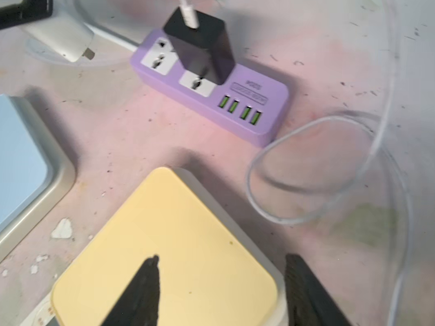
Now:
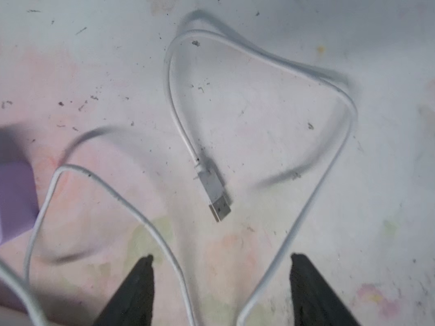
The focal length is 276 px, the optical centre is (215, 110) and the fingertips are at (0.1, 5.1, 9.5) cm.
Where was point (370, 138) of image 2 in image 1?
out of view
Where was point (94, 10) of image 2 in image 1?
[403, 44]
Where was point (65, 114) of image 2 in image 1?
[342, 91]
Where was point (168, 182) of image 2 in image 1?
[413, 185]
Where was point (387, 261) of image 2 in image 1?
out of view
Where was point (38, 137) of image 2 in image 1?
[310, 94]
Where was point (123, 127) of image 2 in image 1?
[388, 124]
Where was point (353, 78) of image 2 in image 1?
out of view
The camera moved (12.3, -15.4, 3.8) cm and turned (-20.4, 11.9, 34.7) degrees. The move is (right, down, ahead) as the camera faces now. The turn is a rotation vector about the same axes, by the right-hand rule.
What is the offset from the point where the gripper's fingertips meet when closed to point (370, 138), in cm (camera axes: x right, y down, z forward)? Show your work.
In image 1: out of view, so can't triangulate
Estimated depth ≈ 17.6 cm
Right of the camera = (x − centre x) × depth / focal length = (370 − 215) × 17.6 / 276 = 9.9 cm
Down from the camera = (y − centre y) × depth / focal length = (138 − 110) × 17.6 / 276 = 1.8 cm
From the fingertips = (right, down, depth) − fingertips = (9.9, 1.8, 17.6) − (0.1, 5.1, 9.5) = (9.8, -3.3, 8.1) cm
Between the fingers? no
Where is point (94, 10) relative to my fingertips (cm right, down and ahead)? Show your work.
In image 1: (403, 44)
Lens distortion: small
Without the rotation = (403, 44) rotated by (20.4, -11.9, -34.7) degrees = (256, -154)
Parallax in y = -154 − 10 = -164 px
Pixels from centre = -154 − 110 = -264 px
Depth = (focal length × move down − pixels from centre × move ahead) / parallax = (276 × (-15.4) − (-264) × 3.8) / (-164) = (-4250.4 − (-1003.2)) / (-164) = -3247.2 / (-164) = 19.8 cm
Right of the camera ≈ -8.7 cm
Down from the camera ≈ -6.7 cm
From the fingertips = (right, down, depth) − fingertips = (-8.7, -6.7, 19.8) − (0.1, 5.1, 9.5) = (-8.8, -11.8, 10.3) cm
Between the fingers? no
